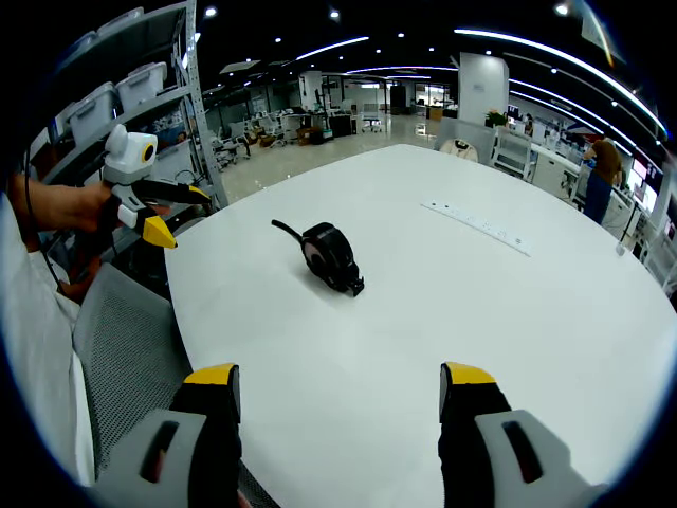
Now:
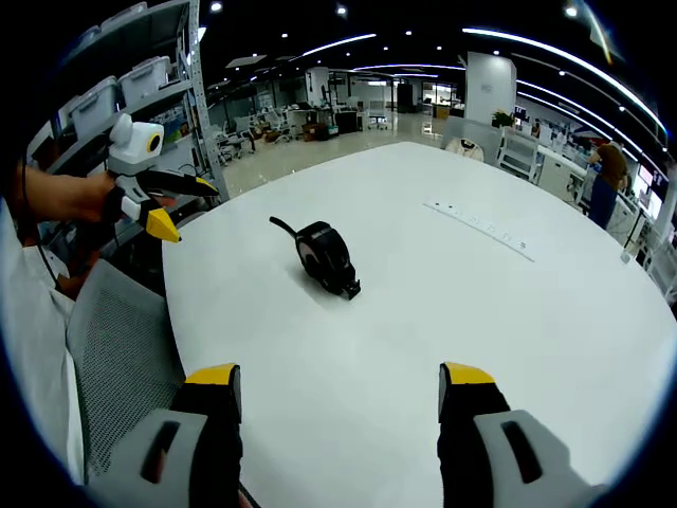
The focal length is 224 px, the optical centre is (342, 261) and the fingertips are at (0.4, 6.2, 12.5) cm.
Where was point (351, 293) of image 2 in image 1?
[355, 290]
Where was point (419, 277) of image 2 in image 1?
[419, 275]
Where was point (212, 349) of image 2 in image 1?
[214, 349]
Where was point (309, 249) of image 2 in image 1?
[315, 248]
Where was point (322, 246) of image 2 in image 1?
[327, 245]
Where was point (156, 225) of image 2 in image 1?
[152, 233]
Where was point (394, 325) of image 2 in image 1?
[397, 320]
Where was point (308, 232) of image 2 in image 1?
[313, 232]
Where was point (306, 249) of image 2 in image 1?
[311, 249]
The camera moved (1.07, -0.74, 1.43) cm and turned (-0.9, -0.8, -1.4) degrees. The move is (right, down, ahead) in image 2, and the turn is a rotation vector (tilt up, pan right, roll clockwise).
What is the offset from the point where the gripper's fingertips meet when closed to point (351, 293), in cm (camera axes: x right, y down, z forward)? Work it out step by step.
In image 1: (355, 290)
Lens distortion: small
With the camera's turn undone = (355, 290) rotated by (0.9, 0.8, 1.4) degrees = (357, 287)
Shift in x = 357 - 351 = 6 px, too small to triangulate
Depth ≈ 30.7 cm
Right of the camera = (x - centre x) · depth / focal length = (351 - 342) · 30.7 / 224 = 1.2 cm
Down from the camera = (y - centre y) · depth / focal length = (293 - 261) · 30.7 / 224 = 4.4 cm
From the fingertips = (right, down, depth) - fingertips = (1.2, 4.4, 30.7) - (0.4, 6.2, 12.5) = (0.8, -1.8, 18.2) cm
Between the fingers? no
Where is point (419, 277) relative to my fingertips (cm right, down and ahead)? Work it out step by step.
In image 1: (419, 275)
Lens distortion: small
With the camera's turn undone = (419, 275) rotated by (0.9, 0.8, 1.4) degrees = (422, 273)
Shift in y = 273 - 277 = -4 px, too small to triangulate
Depth ≈ 33.3 cm
Right of the camera ≈ 11.9 cm
Down from the camera ≈ 2.6 cm
From the fingertips = (right, down, depth) - fingertips = (11.9, 2.6, 33.3) - (0.4, 6.2, 12.5) = (11.5, -3.6, 20.8) cm
Between the fingers? no
